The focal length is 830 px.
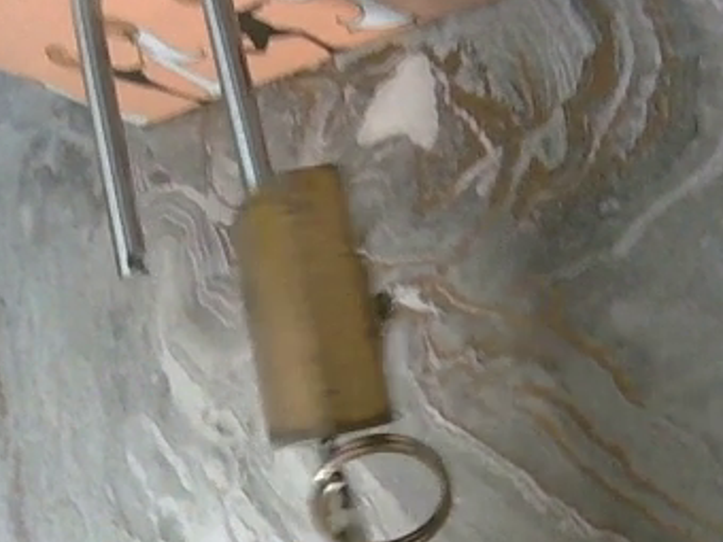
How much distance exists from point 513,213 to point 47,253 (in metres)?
0.20

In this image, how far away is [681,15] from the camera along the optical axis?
109 mm

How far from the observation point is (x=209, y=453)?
16.7cm

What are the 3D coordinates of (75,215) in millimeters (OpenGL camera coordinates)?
(-91, 18, -263)

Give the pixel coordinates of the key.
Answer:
[341,532]

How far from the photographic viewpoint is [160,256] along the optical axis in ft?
0.69

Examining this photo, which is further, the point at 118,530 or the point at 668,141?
the point at 118,530

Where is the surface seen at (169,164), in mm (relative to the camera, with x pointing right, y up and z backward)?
(-51, 28, -219)

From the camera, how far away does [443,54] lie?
14.4cm

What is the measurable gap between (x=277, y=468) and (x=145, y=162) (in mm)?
115

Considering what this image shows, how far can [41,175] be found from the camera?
303mm

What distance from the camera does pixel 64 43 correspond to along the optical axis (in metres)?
0.19

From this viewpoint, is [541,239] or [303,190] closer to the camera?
[303,190]

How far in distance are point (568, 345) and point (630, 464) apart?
0.02 metres

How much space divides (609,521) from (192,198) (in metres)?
0.14

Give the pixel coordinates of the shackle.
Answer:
[111, 103]

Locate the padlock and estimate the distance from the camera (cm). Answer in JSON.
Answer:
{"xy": [315, 305], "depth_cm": 8.1}

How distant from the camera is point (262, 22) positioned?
15.7 centimetres

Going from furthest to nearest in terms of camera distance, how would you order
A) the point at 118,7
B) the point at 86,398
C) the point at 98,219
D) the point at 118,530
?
the point at 98,219
the point at 86,398
the point at 118,530
the point at 118,7

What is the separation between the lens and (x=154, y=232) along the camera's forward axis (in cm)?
21.5
